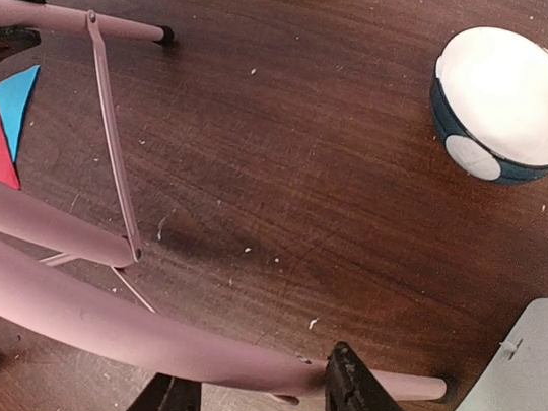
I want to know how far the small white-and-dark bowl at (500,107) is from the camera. roughly 21.5 centimetres
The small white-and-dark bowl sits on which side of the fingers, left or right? right
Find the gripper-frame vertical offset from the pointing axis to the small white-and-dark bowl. 4.9 centimetres up
